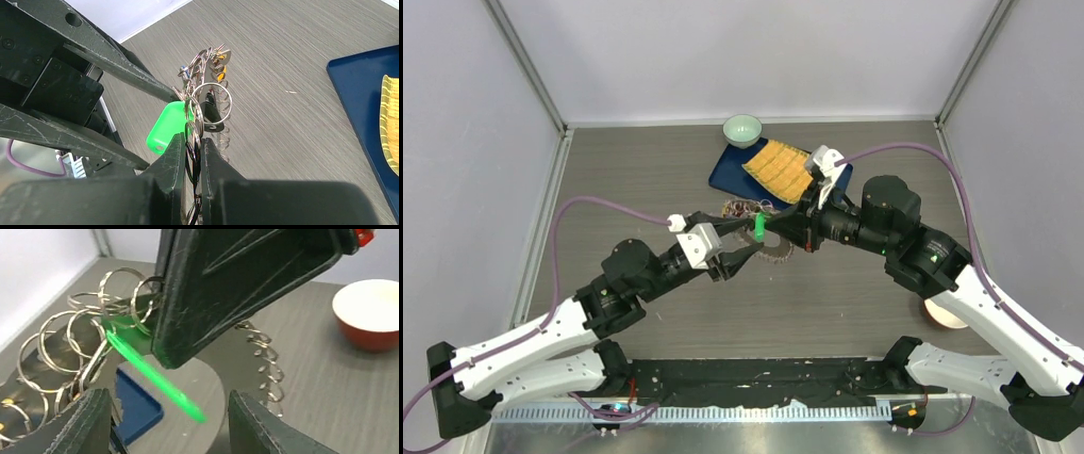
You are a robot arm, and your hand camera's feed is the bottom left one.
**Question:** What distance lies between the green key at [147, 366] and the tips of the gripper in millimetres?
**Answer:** approximately 15 mm

